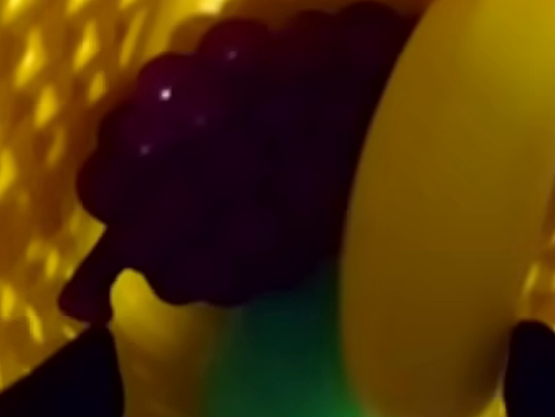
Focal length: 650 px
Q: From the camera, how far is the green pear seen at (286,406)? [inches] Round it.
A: 6 in
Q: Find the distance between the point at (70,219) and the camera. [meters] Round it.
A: 0.17 m
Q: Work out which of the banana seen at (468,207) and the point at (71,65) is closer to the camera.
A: The banana seen at (468,207)
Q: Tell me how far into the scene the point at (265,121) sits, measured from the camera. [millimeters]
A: 135 mm
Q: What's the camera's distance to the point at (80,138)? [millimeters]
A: 154 mm
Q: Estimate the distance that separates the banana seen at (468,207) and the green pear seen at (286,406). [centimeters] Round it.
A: 8 cm
